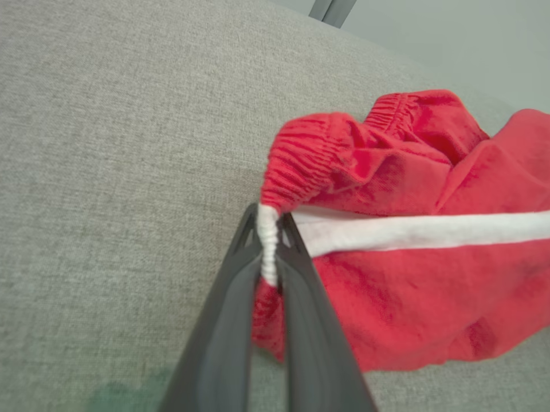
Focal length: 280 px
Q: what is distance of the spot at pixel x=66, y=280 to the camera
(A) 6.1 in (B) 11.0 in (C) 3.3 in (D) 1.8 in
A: (C)
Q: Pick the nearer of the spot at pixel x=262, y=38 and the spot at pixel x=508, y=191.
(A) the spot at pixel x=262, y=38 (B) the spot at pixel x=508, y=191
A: (B)
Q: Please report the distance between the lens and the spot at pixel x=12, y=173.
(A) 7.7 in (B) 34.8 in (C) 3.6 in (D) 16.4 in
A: (C)
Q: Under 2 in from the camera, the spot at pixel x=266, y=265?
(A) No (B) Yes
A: (A)
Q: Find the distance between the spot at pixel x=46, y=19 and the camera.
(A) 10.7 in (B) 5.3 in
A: (B)
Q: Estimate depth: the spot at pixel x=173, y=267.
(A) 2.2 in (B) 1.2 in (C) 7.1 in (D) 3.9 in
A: (D)
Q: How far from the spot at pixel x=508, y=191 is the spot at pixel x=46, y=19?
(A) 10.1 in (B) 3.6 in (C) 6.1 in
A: (A)
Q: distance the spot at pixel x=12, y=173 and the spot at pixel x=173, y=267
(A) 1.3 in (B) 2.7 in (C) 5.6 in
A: (B)
